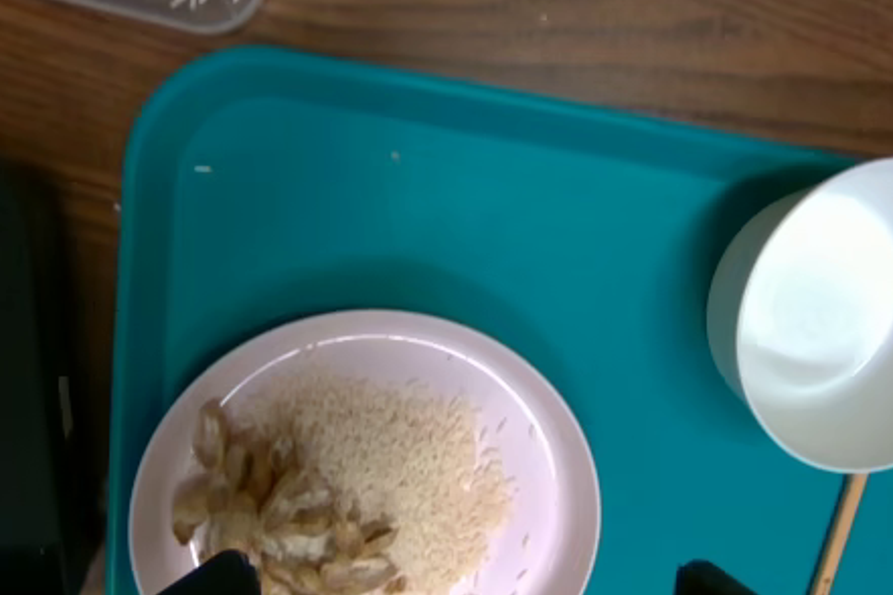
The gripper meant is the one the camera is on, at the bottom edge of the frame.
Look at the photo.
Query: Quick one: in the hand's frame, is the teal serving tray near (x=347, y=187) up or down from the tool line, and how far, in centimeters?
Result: up by 2.0 centimeters
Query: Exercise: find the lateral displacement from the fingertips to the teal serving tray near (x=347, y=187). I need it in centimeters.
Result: left by 4.5 centimeters
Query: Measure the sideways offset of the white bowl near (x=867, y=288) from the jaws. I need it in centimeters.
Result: right by 17.5 centimeters
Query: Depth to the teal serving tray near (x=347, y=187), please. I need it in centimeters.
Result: around 24.8 centimeters
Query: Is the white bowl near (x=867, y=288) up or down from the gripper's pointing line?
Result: down
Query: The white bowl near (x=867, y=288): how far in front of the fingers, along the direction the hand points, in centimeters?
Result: around 19.8 centimeters
